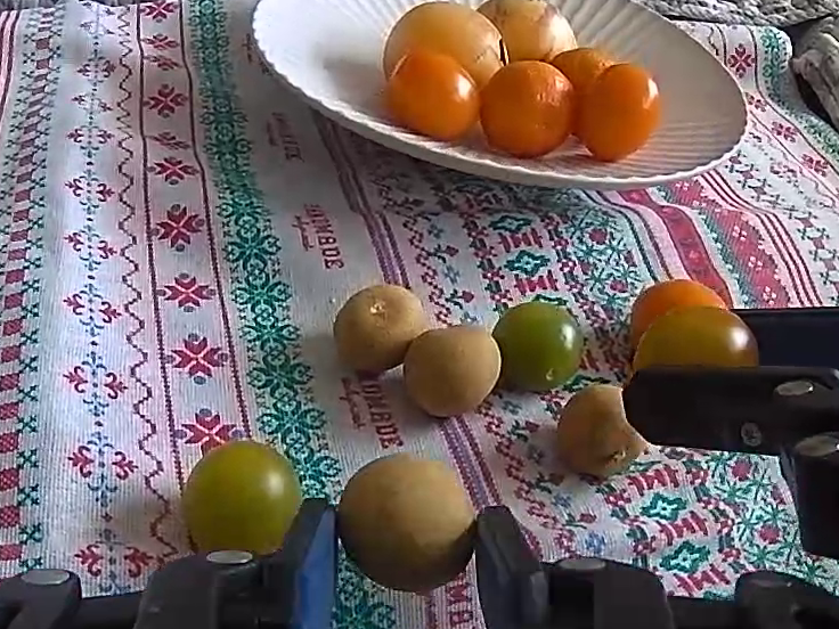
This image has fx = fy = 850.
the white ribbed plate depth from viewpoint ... 36 centimeters
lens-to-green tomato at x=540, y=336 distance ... 25 centimeters
